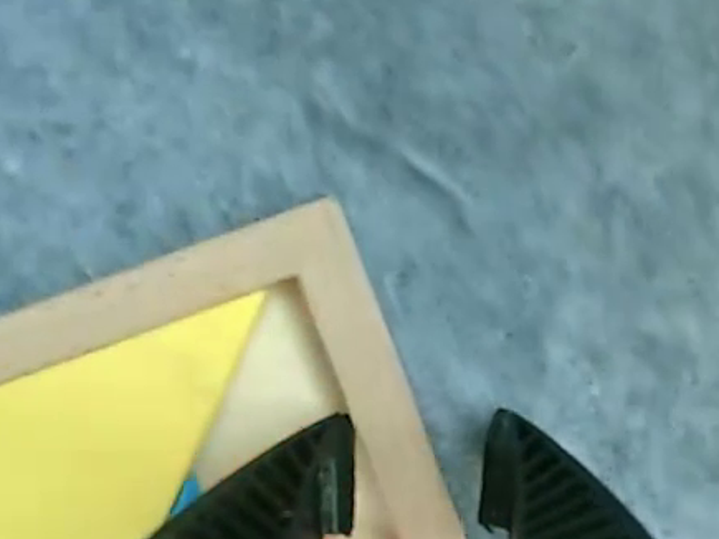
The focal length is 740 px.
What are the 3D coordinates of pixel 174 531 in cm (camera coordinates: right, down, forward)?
(-2.3, 3.3, 9.3)

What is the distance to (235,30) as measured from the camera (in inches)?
4.58

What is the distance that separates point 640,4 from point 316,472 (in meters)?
0.09

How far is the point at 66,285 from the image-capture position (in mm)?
121

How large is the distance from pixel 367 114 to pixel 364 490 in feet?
0.20

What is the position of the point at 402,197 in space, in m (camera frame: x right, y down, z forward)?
(0.007, -0.012, 0.119)

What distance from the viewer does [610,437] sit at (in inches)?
4.87

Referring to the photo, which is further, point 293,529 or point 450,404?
point 450,404

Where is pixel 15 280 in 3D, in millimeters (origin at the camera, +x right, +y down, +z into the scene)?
(-54, 2, 122)

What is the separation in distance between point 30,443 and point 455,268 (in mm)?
70

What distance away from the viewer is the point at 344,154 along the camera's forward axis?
11.9 cm

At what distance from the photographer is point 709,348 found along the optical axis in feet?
0.40

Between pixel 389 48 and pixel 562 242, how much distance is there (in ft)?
0.14

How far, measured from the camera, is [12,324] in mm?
116

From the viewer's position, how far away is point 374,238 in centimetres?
12.0

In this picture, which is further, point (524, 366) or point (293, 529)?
point (524, 366)

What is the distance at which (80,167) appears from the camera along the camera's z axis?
0.392 feet

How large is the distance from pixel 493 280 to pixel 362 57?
4.1 centimetres

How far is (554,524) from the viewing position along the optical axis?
94 mm

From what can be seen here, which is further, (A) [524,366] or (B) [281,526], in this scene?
(A) [524,366]
